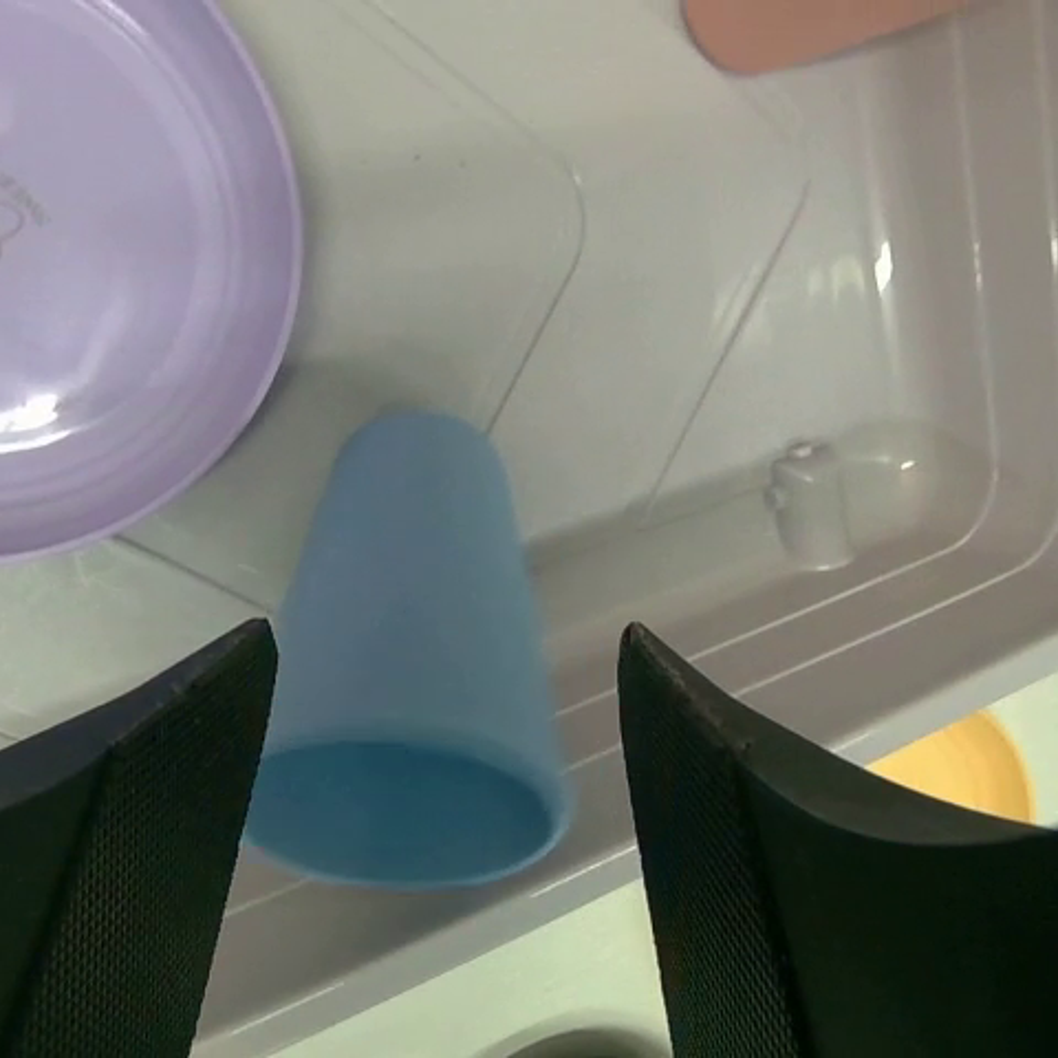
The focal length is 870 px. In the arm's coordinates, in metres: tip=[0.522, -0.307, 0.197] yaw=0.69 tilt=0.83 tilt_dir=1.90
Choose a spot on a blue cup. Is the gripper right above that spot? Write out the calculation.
Blue cup: pixel (411, 765)
Where the gripper would land: (322, 553)
Gap right in the image ≈ 0.017 m
Gap up in the image ≈ -0.054 m
Image right, in the arm's axes = (cos(yaw), sin(yaw)) = (cos(0.69), sin(0.69)) = (0.771, 0.637)
Image up, in the arm's axes = (-sin(yaw), cos(yaw)) = (-0.637, 0.771)
Move = gap right × image right + gap up × image up = 0.017 × (0.771, 0.637) + (-0.054) × (-0.637, 0.771) = (0.048, -0.031) m
New position = tip + move = (0.522, -0.307) + (0.048, -0.031) = (0.570, -0.338) m
Distance to move = √(0.048² + (-0.031)²) = 0.057 m
Lined up (within 0.02 m)? 0.057 ≥ 0.02, so no
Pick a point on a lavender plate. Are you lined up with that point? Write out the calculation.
Lavender plate: pixel (38, 203)
Where the gripper would land: (322, 553)
Gap right in the image ≈ -0.075 m
Gap up in the image ≈ 0.104 m
Image right, in the arm's axes = (cos(yaw), sin(yaw)) = (cos(0.69), sin(0.69)) = (0.771, 0.637)
Image up, in the arm's axes = (-sin(yaw), cos(yaw)) = (-0.637, 0.771)
Move = gap right × image right + gap up × image up = -0.075 × (0.771, 0.637) + 0.104 × (-0.637, 0.771) = (-0.124, 0.032) m
New position = tip + move = (0.522, -0.307) + (-0.124, 0.032) = (0.398, -0.275) m
Distance to move = √((-0.124)² + 0.032²) = 0.128 m
Lined up (within 0.02 m)? 0.128 ≥ 0.02, so no
